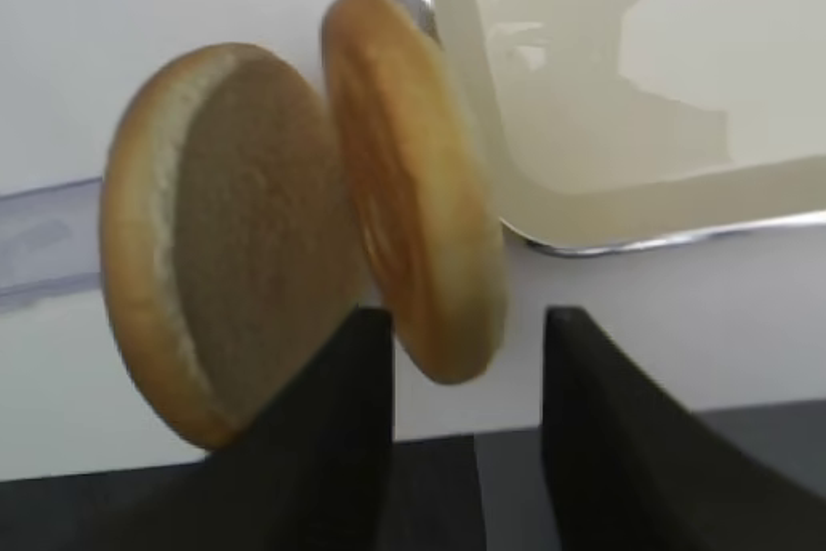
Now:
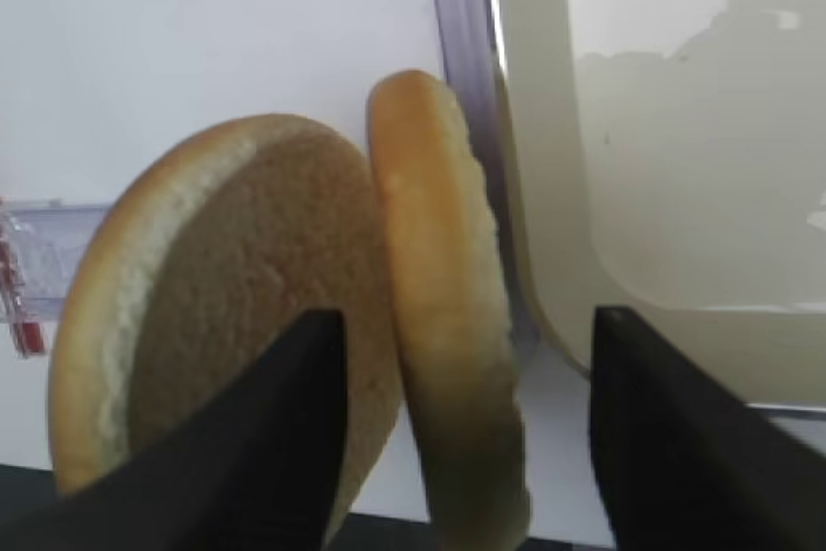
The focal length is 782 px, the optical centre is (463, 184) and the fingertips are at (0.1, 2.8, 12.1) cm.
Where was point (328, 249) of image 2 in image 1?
[294, 163]
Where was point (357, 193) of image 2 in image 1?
[310, 119]
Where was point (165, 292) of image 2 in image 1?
[189, 166]
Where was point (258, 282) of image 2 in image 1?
[249, 179]
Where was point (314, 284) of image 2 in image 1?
[288, 191]
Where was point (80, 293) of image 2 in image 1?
[121, 165]
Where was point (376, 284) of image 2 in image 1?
[332, 201]
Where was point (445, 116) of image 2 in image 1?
[406, 14]
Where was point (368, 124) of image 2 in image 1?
[325, 44]
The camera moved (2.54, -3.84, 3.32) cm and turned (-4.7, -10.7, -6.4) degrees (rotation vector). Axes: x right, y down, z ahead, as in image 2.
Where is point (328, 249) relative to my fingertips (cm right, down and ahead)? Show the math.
Match in image 1: (294, 163)
Lens distortion: small
Corrected for the turn = (294, 163) rotated by (4.7, 10.7, 6.4) degrees = (449, 89)
Disparity in y = 89 − 249 = -160 px
Pixels from centre = 89 − 184 = -95 px
Depth = (focal length × move down − pixels from centre × move ahead) ÷ disparity = (782 × (-3.84) − (-95) × 3.32) ÷ (-160) = (-3002.88 − (-315.4)) ÷ (-160) = -2687.48 ÷ (-160) = 16.8 cm
Right of the camera = (x − centre x) × depth ÷ focal length = (328 − 463) × 16.8 ÷ 782 = -2.9 cm
Down from the camera = (y − centre y) × depth ÷ focal length = (249 − 184) × 16.8 ÷ 782 = 1.4 cm
From the fingertips = (right, down, depth) − fingertips = (-2.9, 1.4, 16.8) − (0.1, 2.8, 12.1) = (-3.0, -1.4, 4.7) cm
Would the fingertips close on that exact spot? no
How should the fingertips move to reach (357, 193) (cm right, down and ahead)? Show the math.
Match in image 1: (310, 119)
Lens distortion: small
Corrected for the turn = (310, 119) rotated by (4.7, 10.7, 6.4) degrees = (469, 47)
Disparity in y = 47 − 193 = -146 px
Pixels from centre = 47 − 184 = -137 px
Depth = (focal length × move down − pixels from centre × move ahead) ÷ disparity = (782 × (-3.84) − (-137) × 3.32) ÷ (-146) = (-3002.88 − (-454.84)) ÷ (-146) = -2548.04 ÷ (-146) = 17.5 cm
Right of the camera = (x − centre x) × depth ÷ focal length = (357 − 463) × 17.5 ÷ 782 = -2.4 cm
Down from the camera = (y − centre y) × depth ÷ focal length = (193 − 184) × 17.5 ÷ 782 = 0.2 cm
From the fingertips = (right, down, depth) − fingertips = (-2.4, 0.2, 17.5) − (0.1, 2.8, 12.1) = (-2.5, -2.6, 5.4) cm
Would the fingertips close on that exact spot? no
